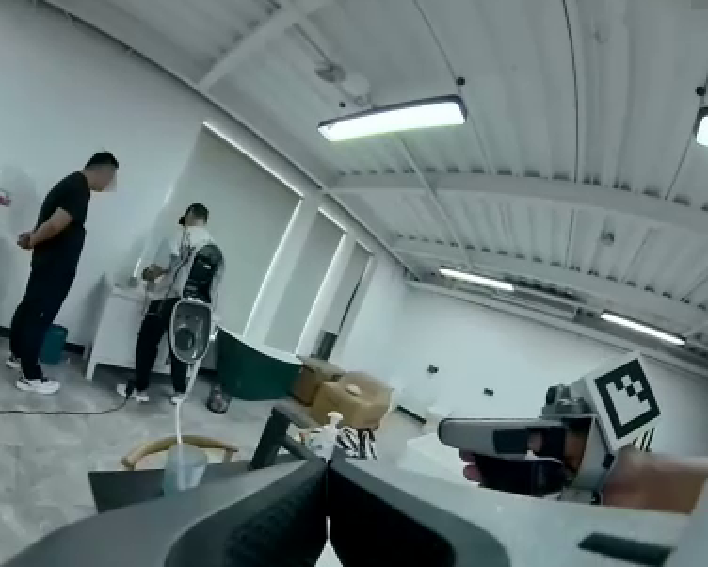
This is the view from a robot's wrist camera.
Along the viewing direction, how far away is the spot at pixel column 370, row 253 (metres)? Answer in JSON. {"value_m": 4.85}
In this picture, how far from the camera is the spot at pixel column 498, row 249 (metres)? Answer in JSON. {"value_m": 3.72}
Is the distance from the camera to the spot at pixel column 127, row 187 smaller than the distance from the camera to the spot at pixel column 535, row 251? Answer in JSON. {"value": true}
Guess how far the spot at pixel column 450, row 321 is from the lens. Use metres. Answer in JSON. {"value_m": 5.19}
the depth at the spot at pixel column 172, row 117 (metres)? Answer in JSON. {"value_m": 2.20}
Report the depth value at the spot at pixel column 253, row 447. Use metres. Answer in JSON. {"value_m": 1.88}
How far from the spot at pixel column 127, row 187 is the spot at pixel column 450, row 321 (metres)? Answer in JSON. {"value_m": 5.16}
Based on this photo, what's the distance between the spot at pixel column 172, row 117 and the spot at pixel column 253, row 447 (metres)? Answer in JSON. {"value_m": 3.03}
